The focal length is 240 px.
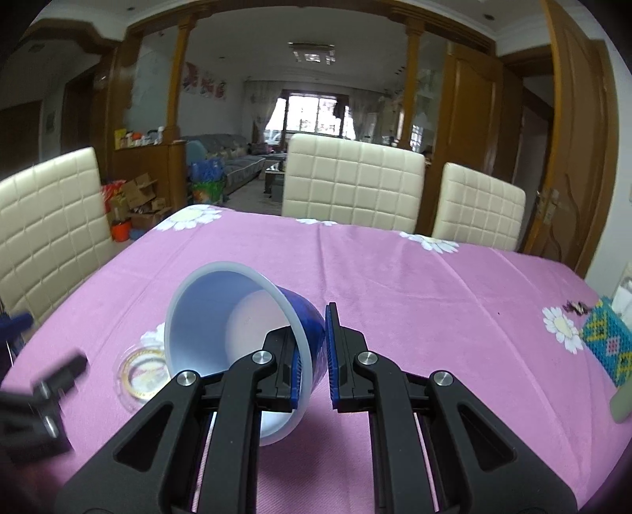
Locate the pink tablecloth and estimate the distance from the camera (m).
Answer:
(395, 284), 0.364 m

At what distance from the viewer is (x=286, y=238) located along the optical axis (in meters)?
0.461

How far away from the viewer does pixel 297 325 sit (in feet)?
0.292

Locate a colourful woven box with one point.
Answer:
(608,344)

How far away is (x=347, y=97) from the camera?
4481 millimetres

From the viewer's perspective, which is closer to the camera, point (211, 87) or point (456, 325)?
point (456, 325)

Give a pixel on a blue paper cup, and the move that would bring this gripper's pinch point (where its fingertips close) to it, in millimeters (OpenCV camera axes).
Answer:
(221, 316), offset (-57, 1, 5)

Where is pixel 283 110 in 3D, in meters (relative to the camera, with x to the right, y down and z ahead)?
(-0.688, -3.101, 4.600)

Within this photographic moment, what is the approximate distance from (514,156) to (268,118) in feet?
15.797

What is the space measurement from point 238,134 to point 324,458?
18.840 feet

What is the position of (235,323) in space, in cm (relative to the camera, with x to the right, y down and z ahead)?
(-4.9, 4.2, 13.9)

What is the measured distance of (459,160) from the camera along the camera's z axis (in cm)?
159.8

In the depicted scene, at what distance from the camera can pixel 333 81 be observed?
13.732 feet

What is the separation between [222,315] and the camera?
0.135m

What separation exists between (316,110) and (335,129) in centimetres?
61.0

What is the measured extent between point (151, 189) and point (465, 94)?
286.0 cm

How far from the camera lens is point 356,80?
13.206 feet

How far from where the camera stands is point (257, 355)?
0.081 m

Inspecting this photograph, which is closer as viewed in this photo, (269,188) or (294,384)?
(294,384)

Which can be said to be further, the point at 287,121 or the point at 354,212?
the point at 287,121
